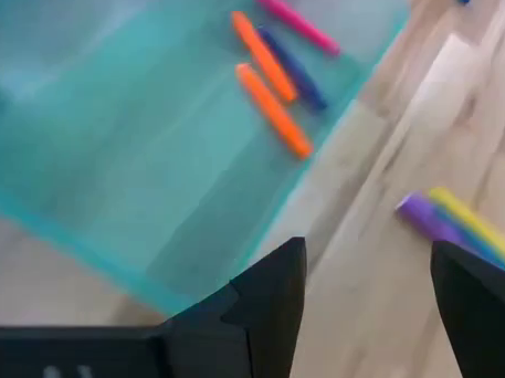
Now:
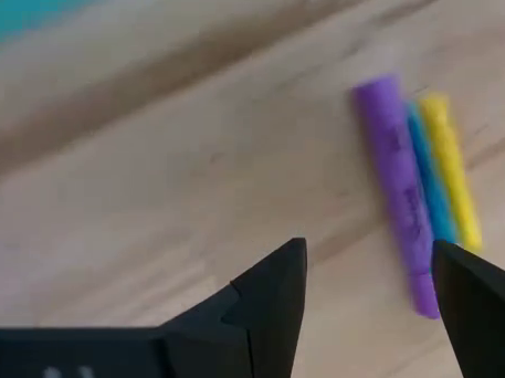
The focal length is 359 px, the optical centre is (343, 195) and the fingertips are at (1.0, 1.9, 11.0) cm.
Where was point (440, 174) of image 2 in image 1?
[466, 225]
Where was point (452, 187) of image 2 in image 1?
[476, 227]
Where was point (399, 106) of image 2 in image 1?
[425, 205]
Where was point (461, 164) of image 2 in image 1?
[470, 214]
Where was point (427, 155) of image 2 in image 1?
[453, 220]
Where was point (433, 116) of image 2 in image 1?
[442, 198]
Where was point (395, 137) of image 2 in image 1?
[433, 222]
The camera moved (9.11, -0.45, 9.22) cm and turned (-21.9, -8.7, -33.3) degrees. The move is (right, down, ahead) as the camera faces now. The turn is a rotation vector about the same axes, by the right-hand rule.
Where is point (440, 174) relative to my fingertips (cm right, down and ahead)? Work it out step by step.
Match in image 1: (466, 225)
Lens distortion: small
With the camera's turn undone = (466, 225) rotated by (21.9, 8.7, 33.3) degrees = (529, 175)
Parallax in x = 529 - 440 = 89 px
Pixels from centre = 529 - 343 = 186 px
Depth = (focal length * move right - pixels from centre * move ahead) / parallax = (359 * 9.11 - 186 * 9.22) / 89 = (3270.49 - 1714.92) / 89 = 1555.57 / 89 = 17.5 cm
Right of the camera = (x - centre x) * depth / focal length = (440 - 343) * 17.5 / 359 = 4.7 cm
Down from the camera = (y - centre y) * depth / focal length = (174 - 195) * 17.5 / 359 = -1.0 cm
From the fingertips = (right, down, depth) - fingertips = (4.7, -1.0, 17.5) - (1.0, 1.9, 11.0) = (3.7, -2.9, 6.5) cm
Would the fingertips close on that exact spot? no
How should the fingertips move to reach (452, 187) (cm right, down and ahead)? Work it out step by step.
Match in image 1: (476, 227)
Lens distortion: small
With the camera's turn undone = (476, 227) rotated by (21.9, 8.7, 33.3) degrees = (536, 183)
Parallax in x = 536 - 452 = 84 px
Pixels from centre = 536 - 343 = 193 px
Depth = (focal length * move right - pixels from centre * move ahead) / parallax = (359 * 9.11 - 193 * 9.22) / 84 = (3270.49 - 1779.46) / 84 = 1491.03 / 84 = 17.8 cm
Right of the camera = (x - centre x) * depth / focal length = (452 - 343) * 17.8 / 359 = 5.4 cm
Down from the camera = (y - centre y) * depth / focal length = (187 - 195) * 17.8 / 359 = -0.4 cm
From the fingertips = (right, down, depth) - fingertips = (5.4, -0.4, 17.8) - (1.0, 1.9, 11.0) = (4.4, -2.3, 6.8) cm
Would the fingertips close on that exact spot? no
